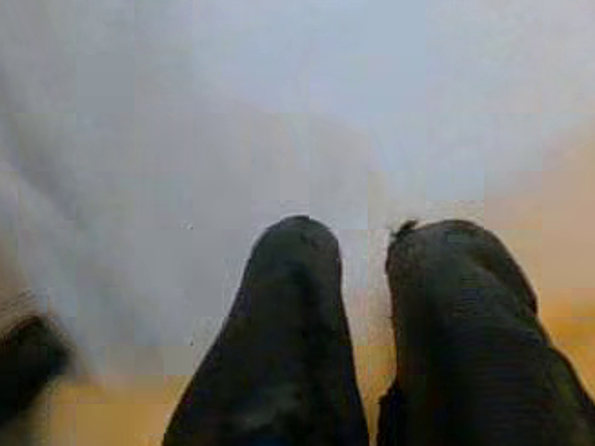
Depth of the point at (193,408) from the viewer? (Unit: inches) Digits only. -> 2.8
For the point at (373,68) and the point at (266,272), whose distance to the camera is larger? -> point at (373,68)
I want to know how far the point at (266,60) is from the camera. (Unit: inches) Digits only. -> 5.9
Work out how far the point at (555,93) is from the camera's viewpoint. (Unit: inches) Digits only. -> 5.2
Not the pixel distance, the real one: how far is the point at (193,408) from the point at (266,60)? (Unit: inches) Digits only. -> 3.8
Range to the point at (397,141)? (Unit: inches) Digits only. -> 5.3
